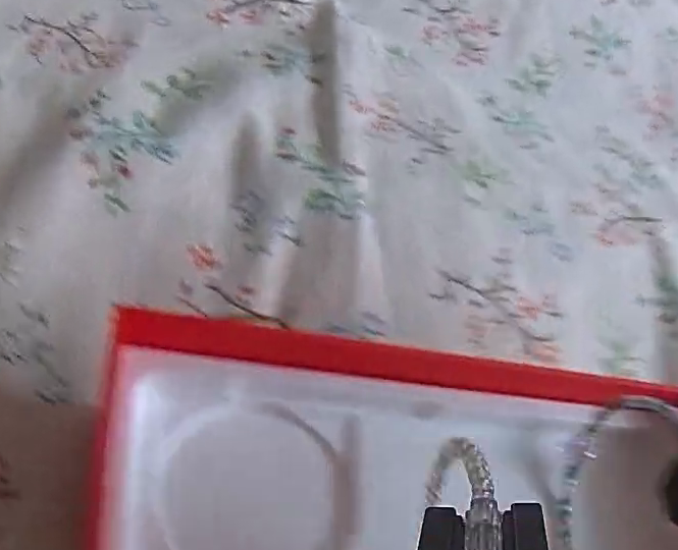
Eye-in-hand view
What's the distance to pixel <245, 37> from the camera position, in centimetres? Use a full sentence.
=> From the viewpoint of this photo, pixel <245, 37> is 34.8 cm away.
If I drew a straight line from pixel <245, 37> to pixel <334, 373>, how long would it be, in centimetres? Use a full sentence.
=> The real-world distance between pixel <245, 37> and pixel <334, 373> is approximately 21.1 cm.
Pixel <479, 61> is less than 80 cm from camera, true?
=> Yes.
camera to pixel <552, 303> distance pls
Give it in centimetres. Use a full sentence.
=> The range from the camera to pixel <552, 303> is 29.5 cm.
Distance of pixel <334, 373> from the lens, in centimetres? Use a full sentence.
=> Pixel <334, 373> has a depth from the camera of 19.5 cm.
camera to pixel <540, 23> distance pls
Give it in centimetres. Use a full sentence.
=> From the viewpoint of this photo, pixel <540, 23> is 41.8 cm away.
